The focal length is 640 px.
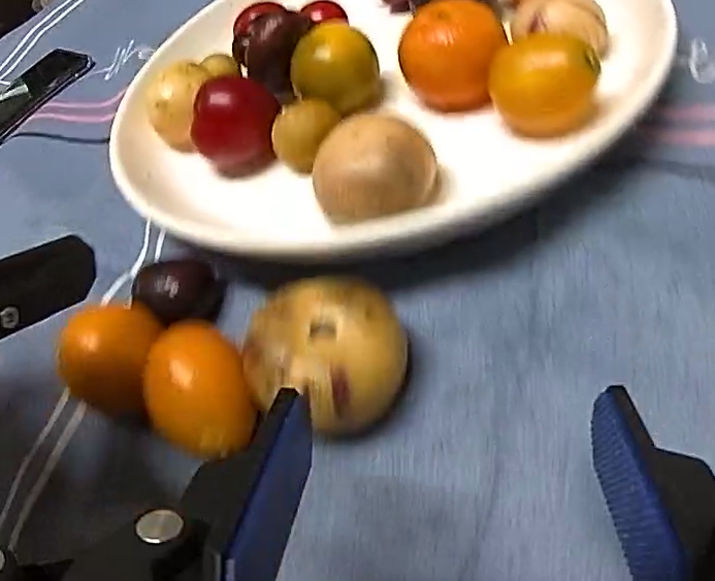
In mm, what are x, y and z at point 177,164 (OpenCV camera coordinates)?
(-82, -55, 276)

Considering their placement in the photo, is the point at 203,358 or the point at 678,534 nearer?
the point at 678,534

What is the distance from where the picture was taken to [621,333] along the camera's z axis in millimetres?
170

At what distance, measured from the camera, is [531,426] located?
6.40 inches

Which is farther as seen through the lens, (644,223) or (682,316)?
(644,223)

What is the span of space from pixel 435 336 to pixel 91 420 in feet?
0.41

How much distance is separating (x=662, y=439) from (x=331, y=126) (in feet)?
0.54

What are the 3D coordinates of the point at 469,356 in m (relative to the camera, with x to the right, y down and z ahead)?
(0.032, 0.019, 0.182)

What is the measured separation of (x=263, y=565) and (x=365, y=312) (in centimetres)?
9.1

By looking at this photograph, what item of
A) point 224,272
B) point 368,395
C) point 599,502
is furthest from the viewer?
point 224,272

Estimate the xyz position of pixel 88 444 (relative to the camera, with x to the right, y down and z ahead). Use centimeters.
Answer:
(-9.6, 5.4, 20.6)

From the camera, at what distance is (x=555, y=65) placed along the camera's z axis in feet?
0.66

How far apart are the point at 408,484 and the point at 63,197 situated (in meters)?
0.24

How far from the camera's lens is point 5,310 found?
13.4cm

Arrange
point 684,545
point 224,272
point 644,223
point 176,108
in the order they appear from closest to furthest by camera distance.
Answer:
1. point 684,545
2. point 644,223
3. point 224,272
4. point 176,108

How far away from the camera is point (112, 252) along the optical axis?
265mm

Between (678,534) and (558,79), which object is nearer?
(678,534)

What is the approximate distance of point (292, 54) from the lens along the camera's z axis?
0.26 metres

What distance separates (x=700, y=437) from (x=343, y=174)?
13.4 cm

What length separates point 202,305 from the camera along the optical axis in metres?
0.22

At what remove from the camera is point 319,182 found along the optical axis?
0.698 feet

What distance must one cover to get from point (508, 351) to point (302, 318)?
0.195 feet

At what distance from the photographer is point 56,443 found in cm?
21.0
